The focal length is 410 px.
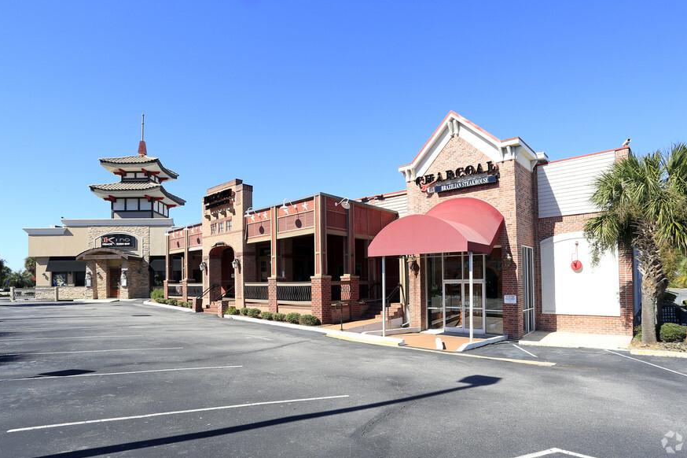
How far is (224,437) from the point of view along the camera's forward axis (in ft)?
19.4

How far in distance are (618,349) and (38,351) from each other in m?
18.1

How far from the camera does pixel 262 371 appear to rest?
10202mm

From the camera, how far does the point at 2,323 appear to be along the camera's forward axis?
20.2 meters

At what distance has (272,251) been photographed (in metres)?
24.2

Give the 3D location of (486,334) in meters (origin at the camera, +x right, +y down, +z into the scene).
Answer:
(5.64, 4.15, 16.37)

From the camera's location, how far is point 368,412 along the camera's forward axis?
7.08 m

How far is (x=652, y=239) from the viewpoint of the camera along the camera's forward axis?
13.3 meters

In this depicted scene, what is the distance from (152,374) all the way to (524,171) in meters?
15.2

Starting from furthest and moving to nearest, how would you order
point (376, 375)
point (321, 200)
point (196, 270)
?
point (196, 270) → point (321, 200) → point (376, 375)

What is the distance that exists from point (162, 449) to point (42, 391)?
4546 mm

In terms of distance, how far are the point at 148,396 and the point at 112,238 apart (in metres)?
40.7

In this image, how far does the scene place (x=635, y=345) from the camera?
13421 mm

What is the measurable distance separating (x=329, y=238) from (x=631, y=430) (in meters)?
23.3

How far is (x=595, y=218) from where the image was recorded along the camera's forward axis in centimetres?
1462

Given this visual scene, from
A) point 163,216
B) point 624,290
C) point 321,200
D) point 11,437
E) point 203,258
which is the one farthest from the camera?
point 163,216

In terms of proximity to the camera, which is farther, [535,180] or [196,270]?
[196,270]

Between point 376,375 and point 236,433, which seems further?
point 376,375

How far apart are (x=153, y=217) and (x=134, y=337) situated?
38.6m

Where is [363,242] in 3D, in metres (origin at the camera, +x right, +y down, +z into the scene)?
(1.29, 0.89, 26.56)

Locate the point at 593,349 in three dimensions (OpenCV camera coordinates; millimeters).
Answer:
(8102, 3918, 13437)

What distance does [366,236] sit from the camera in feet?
79.3

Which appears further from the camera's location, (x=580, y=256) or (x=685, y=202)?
(x=580, y=256)
